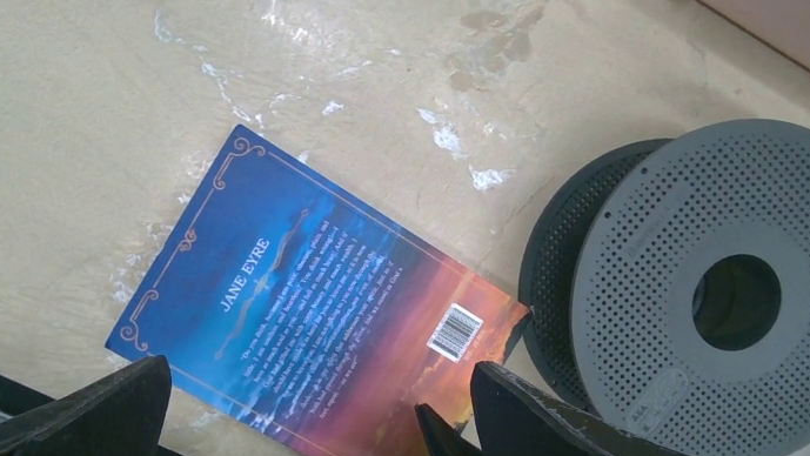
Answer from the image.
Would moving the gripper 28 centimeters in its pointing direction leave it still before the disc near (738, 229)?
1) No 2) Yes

1

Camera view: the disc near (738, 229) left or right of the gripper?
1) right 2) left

1

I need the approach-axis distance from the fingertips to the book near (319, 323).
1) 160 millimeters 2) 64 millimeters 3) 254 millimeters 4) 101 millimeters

4

